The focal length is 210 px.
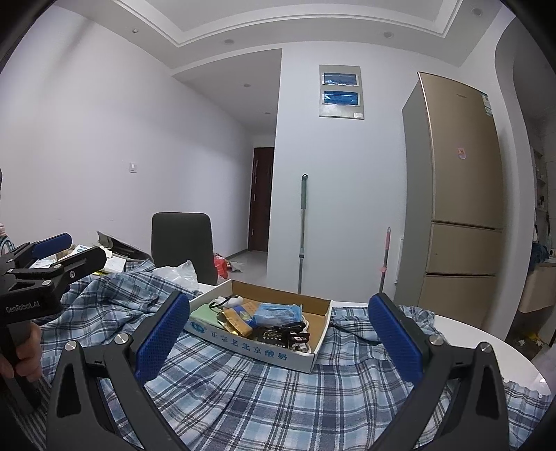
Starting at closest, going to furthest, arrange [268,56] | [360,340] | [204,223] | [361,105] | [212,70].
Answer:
[360,340], [204,223], [361,105], [268,56], [212,70]

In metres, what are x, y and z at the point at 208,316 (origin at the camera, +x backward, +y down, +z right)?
(-0.336, 0.146, -0.118)

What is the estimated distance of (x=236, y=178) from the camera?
12.129 ft

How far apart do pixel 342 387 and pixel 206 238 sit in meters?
1.10

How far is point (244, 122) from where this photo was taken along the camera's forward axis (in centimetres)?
353.5

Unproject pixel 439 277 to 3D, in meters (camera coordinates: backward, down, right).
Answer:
(-0.803, 0.223, 0.791)

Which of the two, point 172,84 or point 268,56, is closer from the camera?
point 268,56

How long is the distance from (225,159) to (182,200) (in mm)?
1190

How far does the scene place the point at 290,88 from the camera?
1.39 m

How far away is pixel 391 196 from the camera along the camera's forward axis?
1284 mm

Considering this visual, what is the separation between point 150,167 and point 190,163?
2.299 feet

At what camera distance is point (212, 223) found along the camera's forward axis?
309.7 cm

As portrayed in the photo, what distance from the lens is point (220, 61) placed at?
159.1cm

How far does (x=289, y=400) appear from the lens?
0.20m

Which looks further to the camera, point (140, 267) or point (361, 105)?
point (361, 105)

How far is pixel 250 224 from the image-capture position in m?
4.41

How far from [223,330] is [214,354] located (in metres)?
0.05
